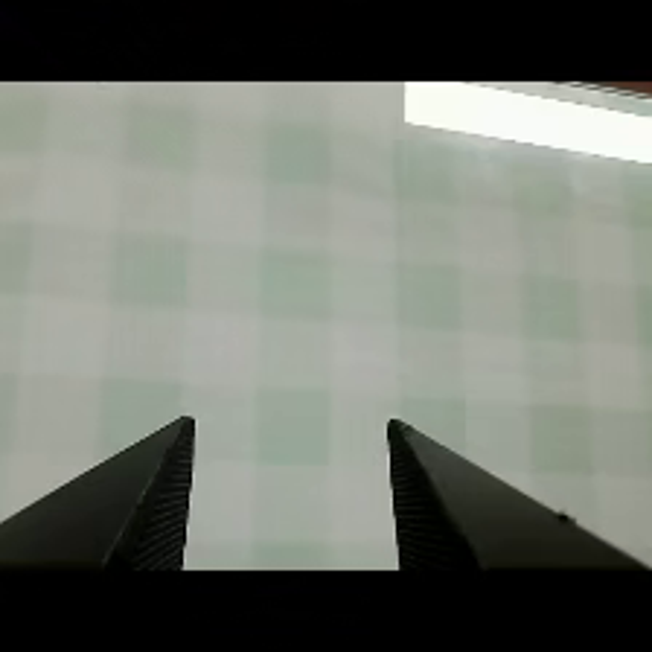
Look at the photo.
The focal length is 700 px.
Operator: depth of the point at (272, 499)
A rough figure will do. Don't use digits.
Robot: thirty-five centimetres
Operator: Give me the depth of the point at (333, 301). A rough figure will do. Don't use digits.
Robot: thirty-nine centimetres
Operator: Distance of the point at (353, 438) from the lens? A rough figure will do. Don't use digits.
Robot: thirty-seven centimetres
Operator: Tell me how far it is between the point at (333, 301) and the point at (56, 190). A rough figure will do. Don't use digits.
Robot: sixteen centimetres
Operator: Compute the depth of the point at (176, 245) in camera coordinates. A rough figure will do. Don't use digits.
Robot: thirty-seven centimetres
Operator: How far is the point at (260, 263) from me, looking through this camera? A rough figure will do. Don't use digits.
Robot: thirty-eight centimetres
Operator: Distance of the point at (440, 321) from the lens? A rough figure will do. Don't use digits.
Robot: forty centimetres
Operator: At what distance from the camera does the point at (56, 190) appear? A rough figure will do. Don't use digits.
Robot: thirty-seven centimetres
